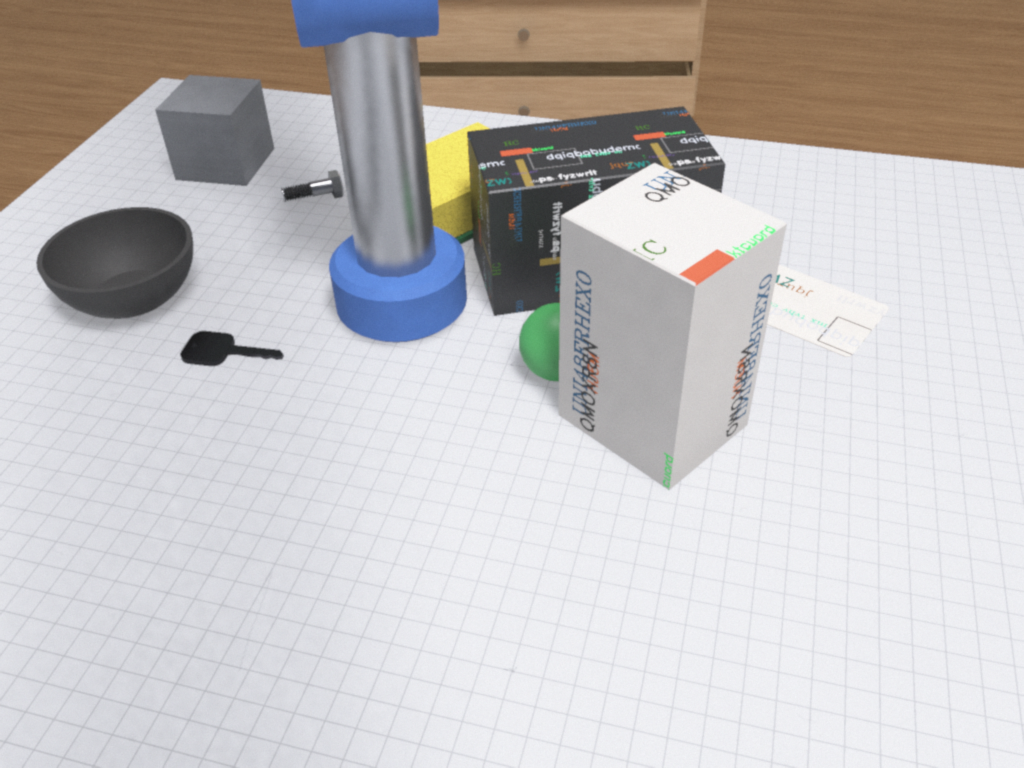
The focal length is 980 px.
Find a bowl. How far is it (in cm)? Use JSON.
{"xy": [118, 261], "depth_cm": 57.9}
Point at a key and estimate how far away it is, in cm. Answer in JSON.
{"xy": [219, 349], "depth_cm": 52.5}
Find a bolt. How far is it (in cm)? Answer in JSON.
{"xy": [316, 188], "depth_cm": 63.2}
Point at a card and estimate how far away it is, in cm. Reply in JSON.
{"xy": [822, 312], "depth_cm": 54.0}
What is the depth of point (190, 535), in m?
0.434
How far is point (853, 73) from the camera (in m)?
2.611
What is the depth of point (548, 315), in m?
0.482
